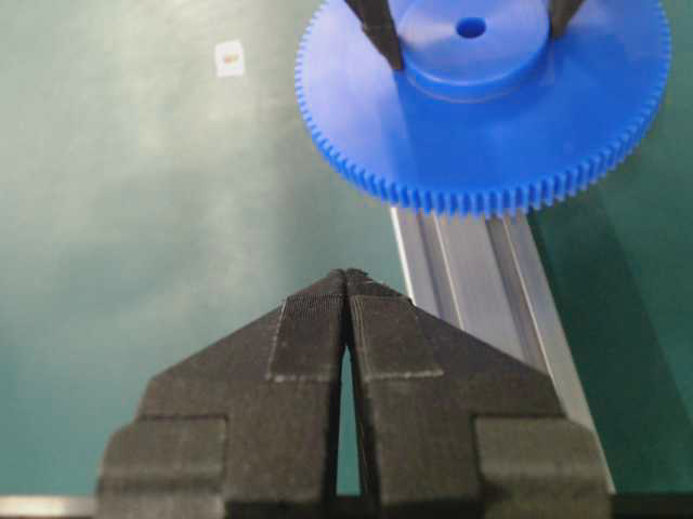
The depth of point (62,147) is 16.2 inches.
Between point (677,71) and point (643,389), the greater distance from the camera belongs to point (677,71).
Point (62,147) lies at a distance from point (677,71) of about 13.4 inches.
